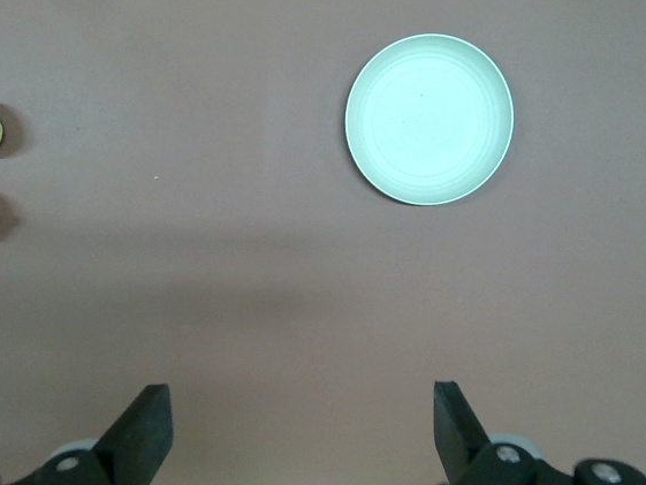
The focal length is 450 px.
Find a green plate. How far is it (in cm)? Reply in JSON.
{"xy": [427, 119], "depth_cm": 60.8}
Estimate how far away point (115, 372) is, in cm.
67.0
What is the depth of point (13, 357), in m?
0.672
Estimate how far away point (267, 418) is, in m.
0.671
